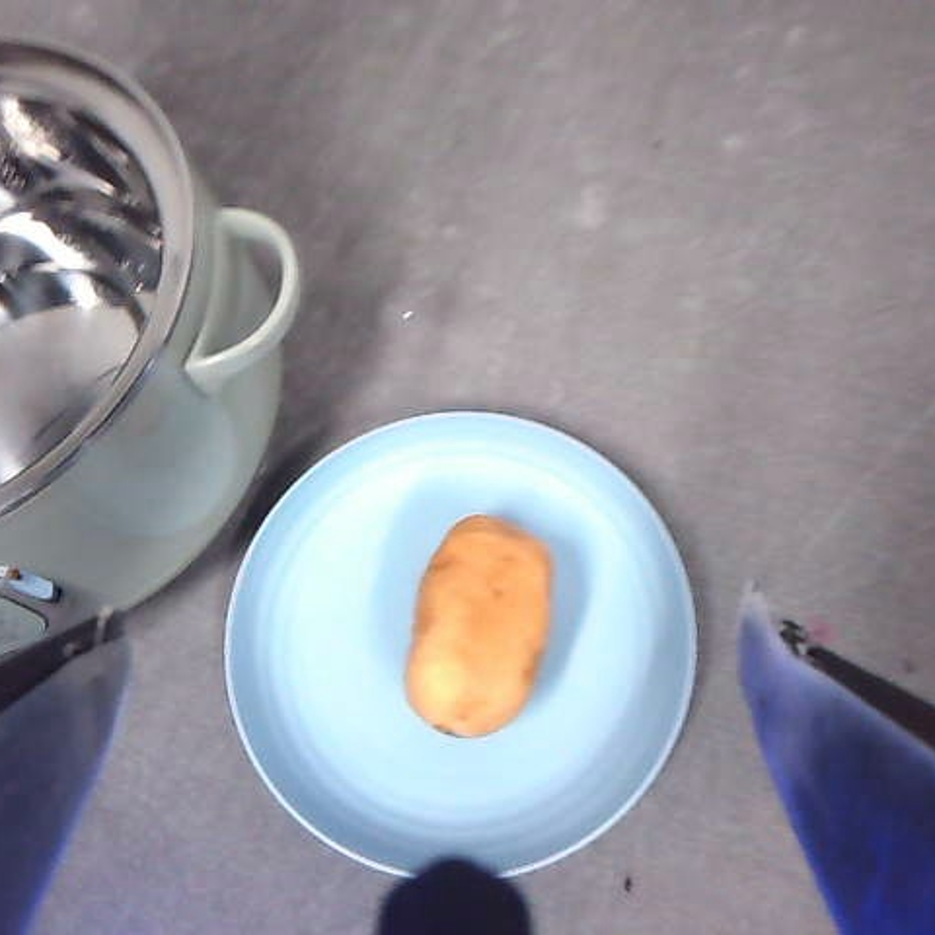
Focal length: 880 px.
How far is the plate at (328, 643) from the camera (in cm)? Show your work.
Physical size ≈ 19.1 cm
Edge pixels: (460, 411), (460, 854)
Size in pixels = 854 − 411 = 443 px
Depth = focal length × physical size ÷ size in pixels = 880 × 19.1 ÷ 443 = 37.9 cm
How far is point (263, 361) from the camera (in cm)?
38.7
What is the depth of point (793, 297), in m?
0.44
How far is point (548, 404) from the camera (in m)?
0.44
